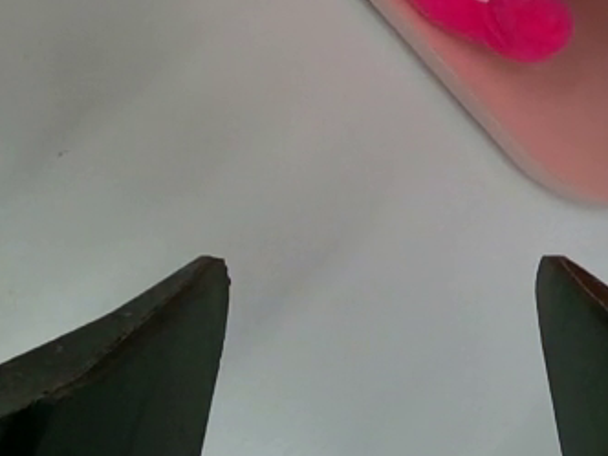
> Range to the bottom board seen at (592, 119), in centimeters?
Somewhere near 38.9 centimeters.
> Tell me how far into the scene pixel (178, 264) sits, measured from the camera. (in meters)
Approximately 0.357 meters.
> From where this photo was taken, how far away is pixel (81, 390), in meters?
Somewhere near 0.086 meters.
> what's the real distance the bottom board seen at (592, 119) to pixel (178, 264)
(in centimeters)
~23.8 centimeters
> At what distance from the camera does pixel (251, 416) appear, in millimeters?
358 millimeters or so.
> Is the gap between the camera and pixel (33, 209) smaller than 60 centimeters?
Yes.
